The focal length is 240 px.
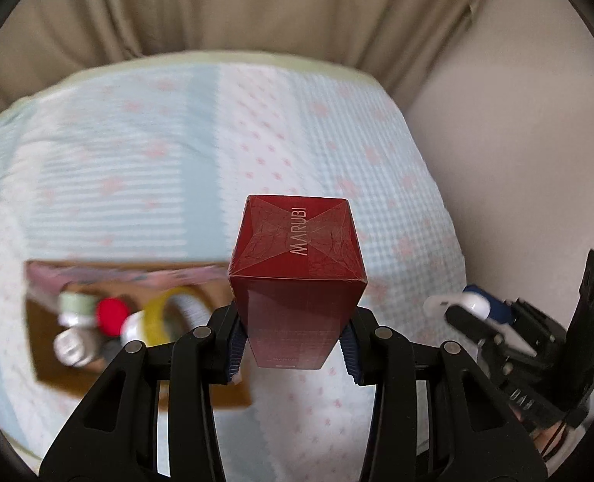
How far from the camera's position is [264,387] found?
12.57 inches

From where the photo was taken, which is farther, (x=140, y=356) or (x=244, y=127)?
(x=244, y=127)

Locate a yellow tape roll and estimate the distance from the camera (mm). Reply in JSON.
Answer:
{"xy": [166, 312], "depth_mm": 249}

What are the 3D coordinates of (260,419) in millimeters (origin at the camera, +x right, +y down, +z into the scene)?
(-55, 285, 295)

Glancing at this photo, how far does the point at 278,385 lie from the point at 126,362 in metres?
0.330

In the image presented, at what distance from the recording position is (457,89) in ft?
1.647

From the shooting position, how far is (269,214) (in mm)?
88

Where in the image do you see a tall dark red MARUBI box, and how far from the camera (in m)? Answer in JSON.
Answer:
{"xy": [296, 278], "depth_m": 0.070}

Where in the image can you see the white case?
(476, 305)

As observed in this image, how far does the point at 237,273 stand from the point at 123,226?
0.387m

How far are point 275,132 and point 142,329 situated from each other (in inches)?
18.07

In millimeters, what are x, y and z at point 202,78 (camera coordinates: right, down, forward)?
(-246, -426, 480)

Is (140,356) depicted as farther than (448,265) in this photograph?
No

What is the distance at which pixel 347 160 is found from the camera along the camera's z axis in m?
0.521

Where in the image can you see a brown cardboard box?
(232, 392)

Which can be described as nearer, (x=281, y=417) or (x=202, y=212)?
(x=281, y=417)

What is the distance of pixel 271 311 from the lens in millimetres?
83

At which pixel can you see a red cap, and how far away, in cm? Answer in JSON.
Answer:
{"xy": [112, 316], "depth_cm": 25.3}

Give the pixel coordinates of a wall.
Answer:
(524, 147)

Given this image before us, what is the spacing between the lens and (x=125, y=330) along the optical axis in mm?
248

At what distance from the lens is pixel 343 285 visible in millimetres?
72

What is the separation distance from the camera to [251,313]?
0.278 feet

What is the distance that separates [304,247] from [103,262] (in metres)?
0.399
